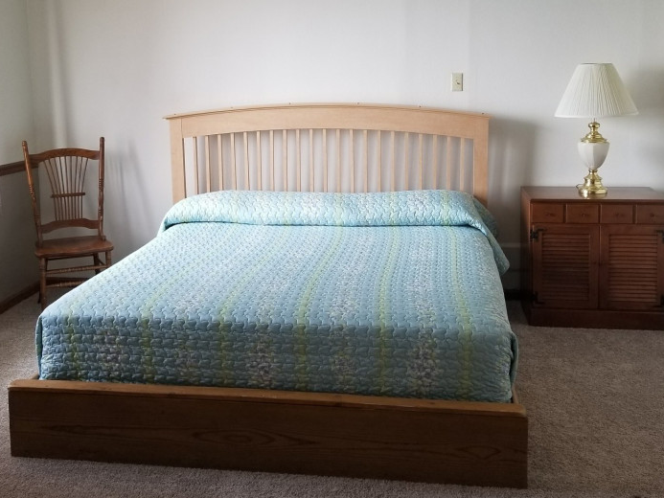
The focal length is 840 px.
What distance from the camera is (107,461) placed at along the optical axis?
8.28 ft

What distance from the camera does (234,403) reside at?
94.7 inches

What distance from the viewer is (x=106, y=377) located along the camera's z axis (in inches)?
99.6

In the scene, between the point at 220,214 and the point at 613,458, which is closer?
the point at 613,458

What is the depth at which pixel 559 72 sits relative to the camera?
415 centimetres

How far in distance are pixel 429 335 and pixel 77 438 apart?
3.63 feet

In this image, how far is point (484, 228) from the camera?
3698 millimetres

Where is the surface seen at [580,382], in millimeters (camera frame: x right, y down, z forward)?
(943, 508, 3201)

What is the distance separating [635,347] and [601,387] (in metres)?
0.55

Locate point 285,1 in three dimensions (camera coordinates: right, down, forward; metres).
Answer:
(-0.24, -1.26, 4.26)

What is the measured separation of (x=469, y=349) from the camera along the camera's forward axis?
2357 millimetres

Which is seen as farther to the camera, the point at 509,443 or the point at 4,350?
the point at 4,350

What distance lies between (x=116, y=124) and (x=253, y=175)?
0.79m

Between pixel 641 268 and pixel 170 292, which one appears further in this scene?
pixel 641 268

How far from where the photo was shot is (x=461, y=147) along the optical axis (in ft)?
13.7

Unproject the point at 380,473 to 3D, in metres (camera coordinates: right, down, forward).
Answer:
(0.14, 0.65, 2.42)

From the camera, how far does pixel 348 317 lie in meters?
2.45

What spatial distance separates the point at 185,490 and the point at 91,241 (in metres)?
2.21

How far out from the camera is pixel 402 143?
14.0 feet

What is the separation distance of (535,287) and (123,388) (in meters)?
2.13

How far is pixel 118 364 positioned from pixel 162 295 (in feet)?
0.91
